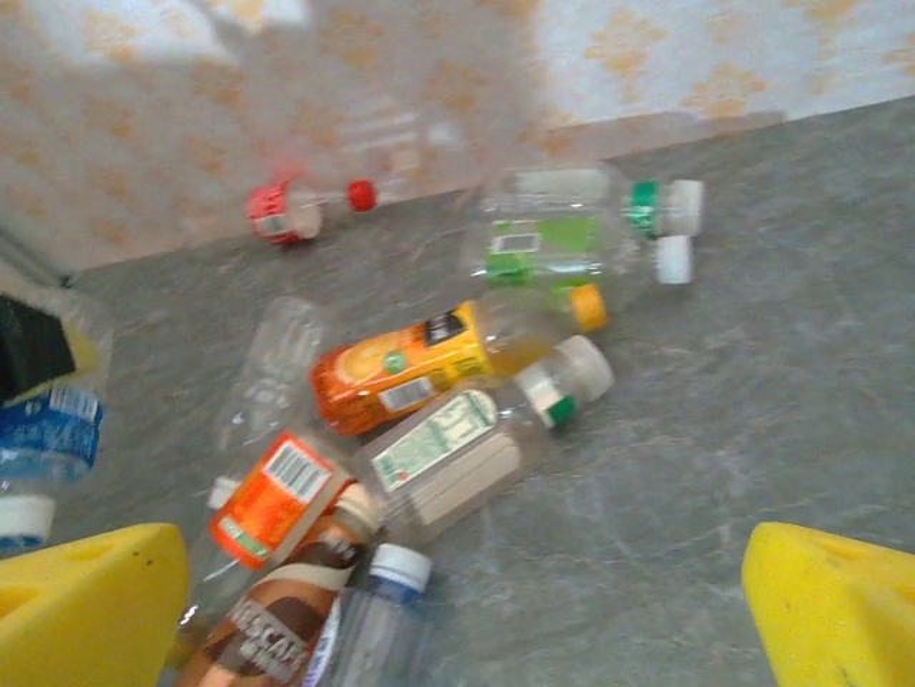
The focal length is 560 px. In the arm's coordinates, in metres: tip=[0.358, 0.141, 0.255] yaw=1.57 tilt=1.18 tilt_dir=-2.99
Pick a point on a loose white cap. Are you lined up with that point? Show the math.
Loose white cap: pixel (672, 259)
Spot straight below the gripper: below the image
Gap right in the image: about 0.075 m
Gap up in the image: about 0.241 m
Image right, in the arm's axes = (cos(yaw), sin(yaw)) = (cos(1.57), sin(1.57)) = (0.001, 1.000)
Image up, in the arm's axes = (-sin(yaw), cos(yaw)) = (-1.000, 0.001)
Move = gap right * image right + gap up * image up = 0.075 * (0.001, 1.000) + 0.241 * (-1.000, 0.001) = (-0.241, 0.075) m
Target = tip + move = (0.358, 0.141) + (-0.241, 0.075) = (0.117, 0.216) m
Distance to move = sqrt((-0.241)^2 + 0.075^2) = 0.252 m
Lined up (within 0.02 m)? 0.252 >= 0.02, so no
